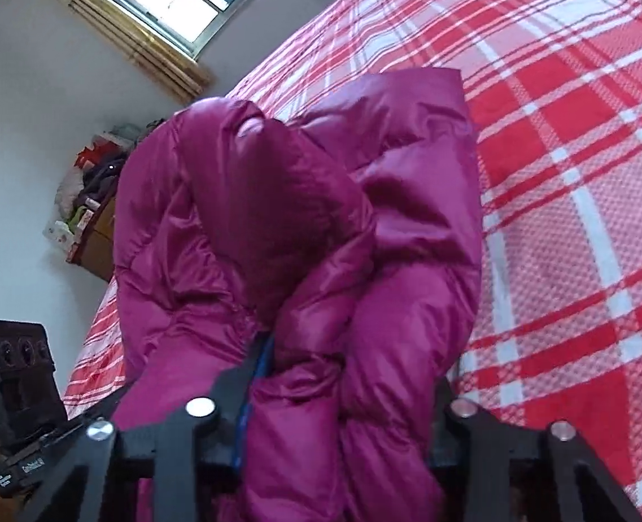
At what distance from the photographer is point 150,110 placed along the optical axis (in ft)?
6.986

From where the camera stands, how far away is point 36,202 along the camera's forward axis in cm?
195.6

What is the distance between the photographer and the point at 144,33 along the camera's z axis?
168.6cm

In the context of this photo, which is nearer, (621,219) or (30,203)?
(621,219)

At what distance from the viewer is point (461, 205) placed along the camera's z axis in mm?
105

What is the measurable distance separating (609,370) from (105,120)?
2.974m

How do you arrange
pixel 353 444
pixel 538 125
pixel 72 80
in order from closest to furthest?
pixel 353 444, pixel 538 125, pixel 72 80

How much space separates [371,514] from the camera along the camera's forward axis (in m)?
0.074

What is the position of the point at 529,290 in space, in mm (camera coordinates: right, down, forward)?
(72, 10, 104)

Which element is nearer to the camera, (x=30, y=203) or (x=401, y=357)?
(x=401, y=357)

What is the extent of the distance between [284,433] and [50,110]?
3.288 m

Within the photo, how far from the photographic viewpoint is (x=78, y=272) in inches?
82.63

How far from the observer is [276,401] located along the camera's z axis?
0.092 meters

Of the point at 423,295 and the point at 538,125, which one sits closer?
the point at 423,295

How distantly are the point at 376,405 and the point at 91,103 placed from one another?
2946 millimetres

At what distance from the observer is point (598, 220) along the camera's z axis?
9.3cm

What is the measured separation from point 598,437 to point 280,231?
0.382 feet

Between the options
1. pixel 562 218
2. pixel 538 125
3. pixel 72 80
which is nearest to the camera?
pixel 562 218

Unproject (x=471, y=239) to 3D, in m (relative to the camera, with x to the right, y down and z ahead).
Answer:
(0.047, -0.007, 0.101)

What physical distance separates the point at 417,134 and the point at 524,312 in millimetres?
73

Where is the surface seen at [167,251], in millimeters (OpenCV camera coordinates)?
(-63, -4, 134)

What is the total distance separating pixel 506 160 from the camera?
0.143 m

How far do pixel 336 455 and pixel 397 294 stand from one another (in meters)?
0.050
